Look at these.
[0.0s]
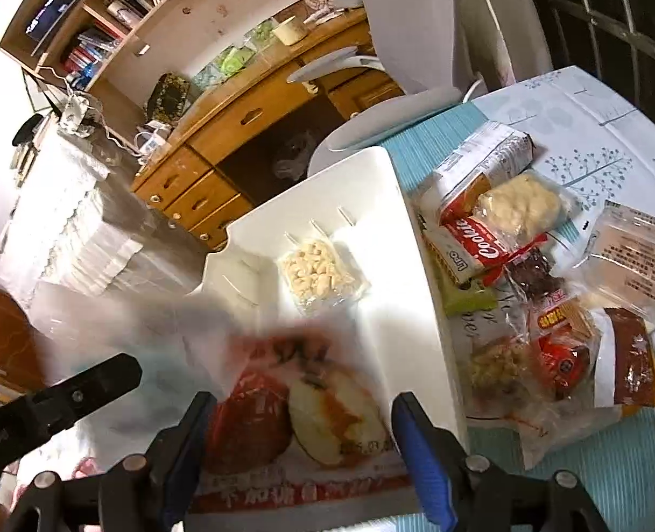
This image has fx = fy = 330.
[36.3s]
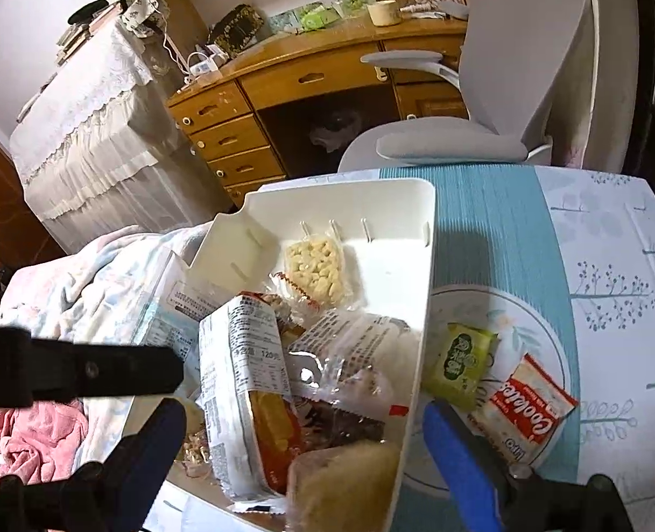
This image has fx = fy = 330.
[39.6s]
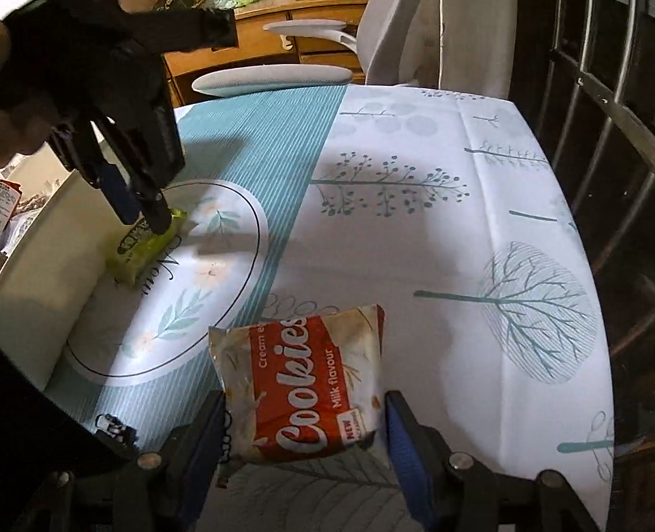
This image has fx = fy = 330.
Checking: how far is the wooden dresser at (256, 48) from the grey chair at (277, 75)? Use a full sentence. The 3D distance between the wooden dresser at (256, 48) and the grey chair at (277, 75) comes to 65.3 centimeters.
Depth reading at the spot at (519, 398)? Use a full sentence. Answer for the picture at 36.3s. The spot at (519, 398) appears at a camera distance of 22.1 centimeters.
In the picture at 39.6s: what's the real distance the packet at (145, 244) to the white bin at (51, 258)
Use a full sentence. The distance of the packet at (145, 244) from the white bin at (51, 258) is about 7.8 centimeters.
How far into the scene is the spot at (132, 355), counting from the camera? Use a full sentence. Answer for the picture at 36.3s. The spot at (132, 355) lies at roughly 9.5 centimeters from the camera.
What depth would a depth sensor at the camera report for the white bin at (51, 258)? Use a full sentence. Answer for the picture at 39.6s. The z-distance from the camera to the white bin at (51, 258) is 17.2 centimeters.
